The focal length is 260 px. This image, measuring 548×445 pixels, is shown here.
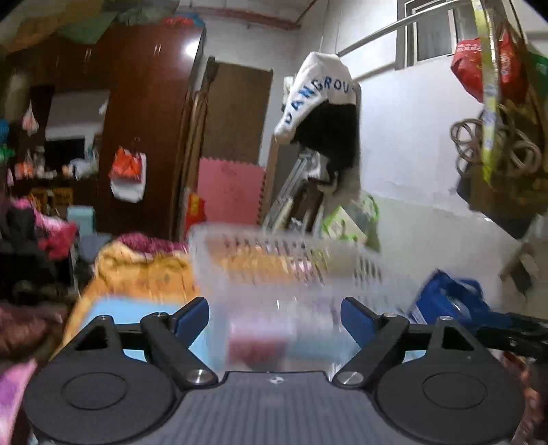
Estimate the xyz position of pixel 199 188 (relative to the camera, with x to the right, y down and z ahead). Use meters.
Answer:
(-0.789, -0.577, 2.569)

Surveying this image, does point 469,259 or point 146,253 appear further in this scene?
point 146,253

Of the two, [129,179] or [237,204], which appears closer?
[129,179]

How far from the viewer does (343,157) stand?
1.294m

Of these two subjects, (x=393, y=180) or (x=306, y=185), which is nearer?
(x=393, y=180)

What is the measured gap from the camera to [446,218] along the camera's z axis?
75.7 cm

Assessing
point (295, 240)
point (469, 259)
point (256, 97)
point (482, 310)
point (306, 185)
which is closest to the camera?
point (295, 240)

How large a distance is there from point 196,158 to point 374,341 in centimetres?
267.5

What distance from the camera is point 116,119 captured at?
5.899ft

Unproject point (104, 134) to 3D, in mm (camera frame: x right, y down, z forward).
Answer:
(-1558, -1004, 1807)

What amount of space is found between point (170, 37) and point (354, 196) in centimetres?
222.1

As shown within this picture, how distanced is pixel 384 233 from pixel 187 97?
2.034 m

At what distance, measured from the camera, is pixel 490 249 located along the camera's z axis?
57.1 cm

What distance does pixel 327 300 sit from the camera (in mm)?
233

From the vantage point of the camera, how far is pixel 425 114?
2.721 ft

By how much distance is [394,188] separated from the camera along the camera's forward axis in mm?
1035

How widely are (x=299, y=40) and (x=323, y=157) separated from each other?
7.005 ft

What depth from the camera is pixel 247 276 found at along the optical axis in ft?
1.237

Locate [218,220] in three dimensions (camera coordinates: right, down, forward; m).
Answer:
(-0.607, -0.244, 2.715)

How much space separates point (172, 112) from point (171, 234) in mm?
1159

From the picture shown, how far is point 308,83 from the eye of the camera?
1090 millimetres

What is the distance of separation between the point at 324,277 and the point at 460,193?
45.1 centimetres

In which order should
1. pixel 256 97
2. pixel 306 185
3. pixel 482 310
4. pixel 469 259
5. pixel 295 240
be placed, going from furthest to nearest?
pixel 256 97
pixel 306 185
pixel 469 259
pixel 482 310
pixel 295 240
